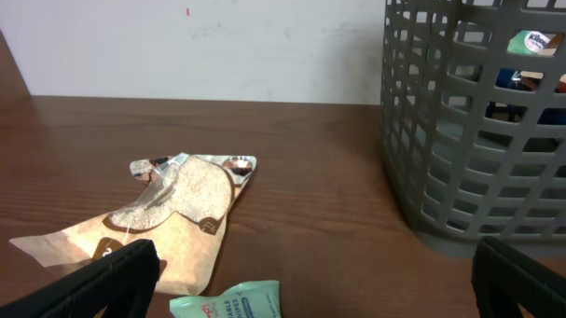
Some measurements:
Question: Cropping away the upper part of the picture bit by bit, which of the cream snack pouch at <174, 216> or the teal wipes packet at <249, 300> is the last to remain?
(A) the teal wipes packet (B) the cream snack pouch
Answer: A

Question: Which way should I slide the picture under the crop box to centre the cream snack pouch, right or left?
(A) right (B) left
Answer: A

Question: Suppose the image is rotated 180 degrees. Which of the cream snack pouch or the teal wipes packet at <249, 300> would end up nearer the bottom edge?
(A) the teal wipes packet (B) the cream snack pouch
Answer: B

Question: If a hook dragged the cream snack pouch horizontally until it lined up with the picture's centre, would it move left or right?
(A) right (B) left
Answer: A

